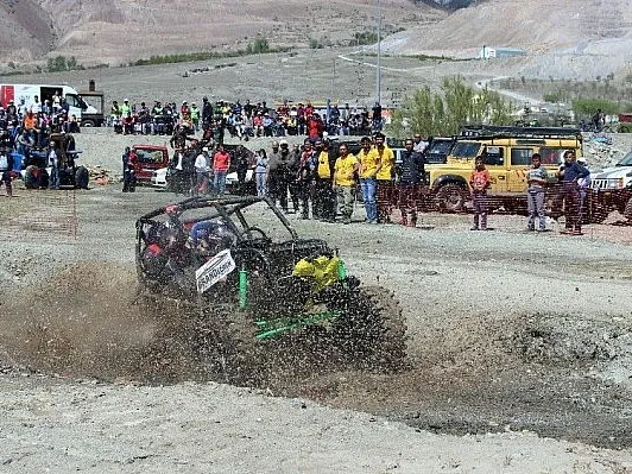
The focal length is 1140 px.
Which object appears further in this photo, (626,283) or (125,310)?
(626,283)

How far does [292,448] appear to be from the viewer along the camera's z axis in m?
7.35

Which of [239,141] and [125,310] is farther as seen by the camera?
[239,141]

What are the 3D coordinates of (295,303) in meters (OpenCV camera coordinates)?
(-0.18, 0.57, 9.71)

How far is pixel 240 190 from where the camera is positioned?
27.9m

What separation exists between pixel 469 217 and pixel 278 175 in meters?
4.23

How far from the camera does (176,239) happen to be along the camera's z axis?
10661mm

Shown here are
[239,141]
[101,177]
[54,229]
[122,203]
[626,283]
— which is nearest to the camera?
[626,283]

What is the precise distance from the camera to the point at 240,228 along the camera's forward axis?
10.5m

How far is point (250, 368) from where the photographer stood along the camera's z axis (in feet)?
31.0

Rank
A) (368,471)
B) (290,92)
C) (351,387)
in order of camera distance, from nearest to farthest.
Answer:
1. (368,471)
2. (351,387)
3. (290,92)

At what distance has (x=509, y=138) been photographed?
79.4 feet

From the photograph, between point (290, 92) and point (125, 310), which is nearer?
point (125, 310)

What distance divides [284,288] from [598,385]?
2.88m

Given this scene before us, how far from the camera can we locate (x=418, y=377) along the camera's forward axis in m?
10.0

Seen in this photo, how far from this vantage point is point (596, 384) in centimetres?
999

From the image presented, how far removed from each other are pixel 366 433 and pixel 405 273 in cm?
761

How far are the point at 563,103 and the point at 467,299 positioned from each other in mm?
48705

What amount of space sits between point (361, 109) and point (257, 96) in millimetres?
21085

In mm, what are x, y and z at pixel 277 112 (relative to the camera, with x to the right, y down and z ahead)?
(-1639, -5299, 48560)

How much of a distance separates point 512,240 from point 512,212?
3.54 m

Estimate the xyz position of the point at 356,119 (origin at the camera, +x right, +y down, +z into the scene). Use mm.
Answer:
(1635, -4690, 45544)

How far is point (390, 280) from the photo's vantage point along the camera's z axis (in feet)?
48.0
